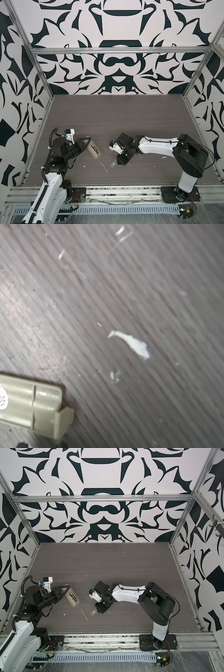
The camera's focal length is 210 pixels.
The spot at pixel (x=210, y=278) sits 0.08 meters from the camera.
The depth at the spot at pixel (x=40, y=439) is 0.10 meters.
The spot at pixel (x=78, y=345) appears at a camera distance of 0.09 meters.
The distance from the camera to the spot at pixel (x=149, y=341) is 0.09 meters.
The distance from the spot at pixel (x=149, y=341) to the spot at pixel (x=210, y=278) is 0.03 meters.
The photo places the spot at pixel (x=180, y=278) at a depth of 0.08 meters.
The depth at the spot at pixel (x=181, y=300) is 0.08 meters.
